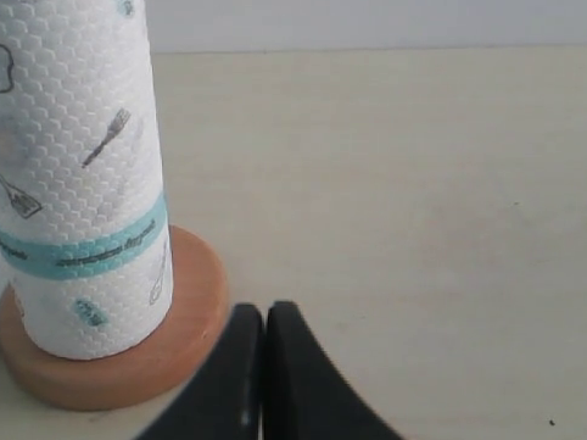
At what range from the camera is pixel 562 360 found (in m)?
0.324

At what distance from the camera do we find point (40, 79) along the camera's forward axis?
19.2 cm

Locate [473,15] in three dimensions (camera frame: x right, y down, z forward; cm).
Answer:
(18.9, -21.6, 63.3)

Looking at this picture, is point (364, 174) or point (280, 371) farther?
point (364, 174)

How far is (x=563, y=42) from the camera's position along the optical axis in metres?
0.654

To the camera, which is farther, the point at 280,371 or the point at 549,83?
the point at 549,83

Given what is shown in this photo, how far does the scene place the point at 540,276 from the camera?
373mm

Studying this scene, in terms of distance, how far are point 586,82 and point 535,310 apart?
0.332 meters

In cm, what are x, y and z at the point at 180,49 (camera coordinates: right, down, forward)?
(-12.4, -18.8, 64.8)

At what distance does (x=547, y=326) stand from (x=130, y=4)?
0.275 metres

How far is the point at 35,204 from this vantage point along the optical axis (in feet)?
0.734

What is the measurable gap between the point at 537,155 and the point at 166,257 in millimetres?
326

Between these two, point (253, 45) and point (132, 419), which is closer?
point (132, 419)

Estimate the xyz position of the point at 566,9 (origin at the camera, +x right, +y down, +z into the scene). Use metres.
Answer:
(0.285, -0.220, 0.632)

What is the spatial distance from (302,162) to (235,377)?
39.3 cm

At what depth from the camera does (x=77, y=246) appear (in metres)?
0.242

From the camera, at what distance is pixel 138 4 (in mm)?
205

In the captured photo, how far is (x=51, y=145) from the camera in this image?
0.208 metres

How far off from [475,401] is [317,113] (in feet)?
1.003

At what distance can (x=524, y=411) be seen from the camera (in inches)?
11.81

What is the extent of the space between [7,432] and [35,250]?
4.16 inches

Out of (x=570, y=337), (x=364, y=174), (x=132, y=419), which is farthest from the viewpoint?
(x=364, y=174)

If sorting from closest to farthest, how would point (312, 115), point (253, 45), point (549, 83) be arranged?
point (312, 115) → point (549, 83) → point (253, 45)
